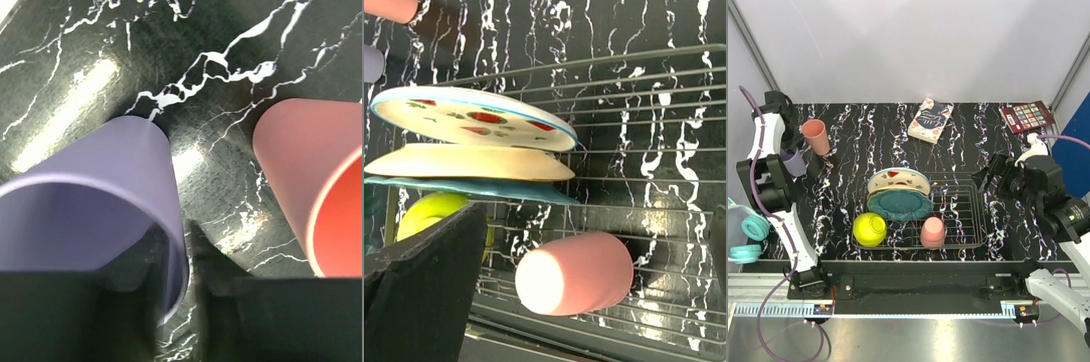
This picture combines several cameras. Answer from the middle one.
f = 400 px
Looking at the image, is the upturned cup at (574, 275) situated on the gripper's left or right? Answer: Left
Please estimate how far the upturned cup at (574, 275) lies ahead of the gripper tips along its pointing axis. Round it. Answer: Roughly 6 cm
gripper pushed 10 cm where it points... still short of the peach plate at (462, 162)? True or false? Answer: True
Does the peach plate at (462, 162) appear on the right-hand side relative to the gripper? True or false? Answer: False
